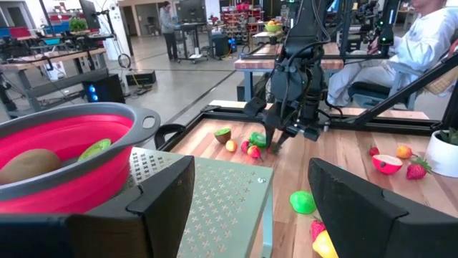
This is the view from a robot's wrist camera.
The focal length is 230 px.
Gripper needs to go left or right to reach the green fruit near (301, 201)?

right

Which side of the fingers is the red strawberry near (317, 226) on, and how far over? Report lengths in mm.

128 to the right

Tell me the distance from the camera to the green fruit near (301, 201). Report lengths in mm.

429

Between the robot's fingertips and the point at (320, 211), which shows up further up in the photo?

the robot's fingertips

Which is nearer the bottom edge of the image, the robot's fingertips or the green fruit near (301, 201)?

the green fruit near (301, 201)

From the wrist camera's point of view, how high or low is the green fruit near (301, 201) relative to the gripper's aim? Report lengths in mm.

213 down

